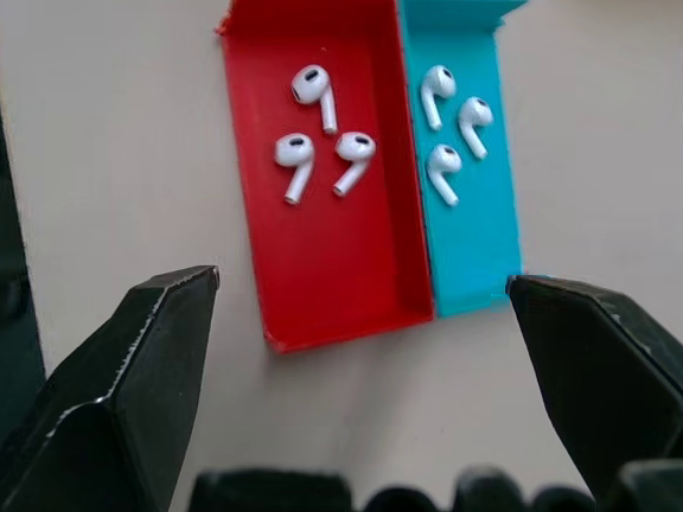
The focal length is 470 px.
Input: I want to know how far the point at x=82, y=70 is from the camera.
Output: 193 millimetres
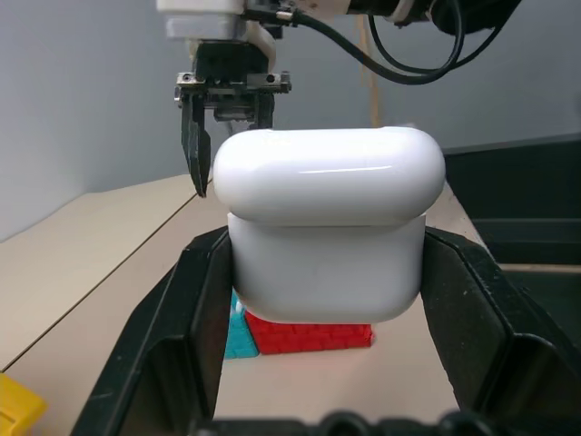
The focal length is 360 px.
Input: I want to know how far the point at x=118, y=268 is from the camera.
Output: 406 millimetres
